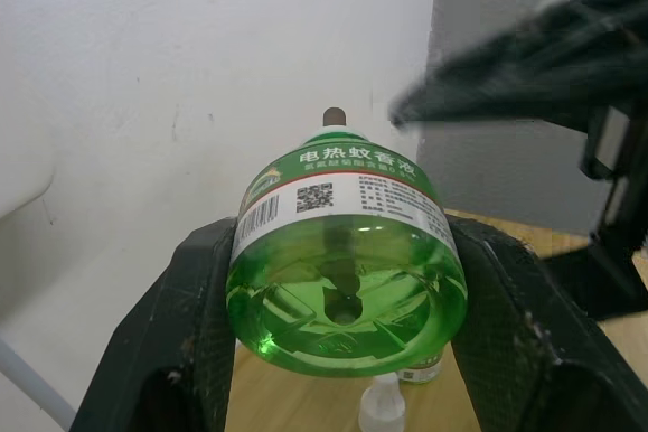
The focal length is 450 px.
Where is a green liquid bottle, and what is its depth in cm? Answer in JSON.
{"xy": [347, 281], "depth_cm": 7.4}
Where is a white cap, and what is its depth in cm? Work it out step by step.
Pixel: (382, 416)
Edge pixels: (360, 407), (404, 407)
Size in the image = 404 - 360 = 44 px
Physical size ≈ 2.6 cm
Depth = focal length × physical size / size in the image = 450 × 2.6 / 44 = 26.6 cm
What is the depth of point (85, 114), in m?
0.18
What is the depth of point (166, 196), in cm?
23.2
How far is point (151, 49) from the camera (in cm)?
20.8
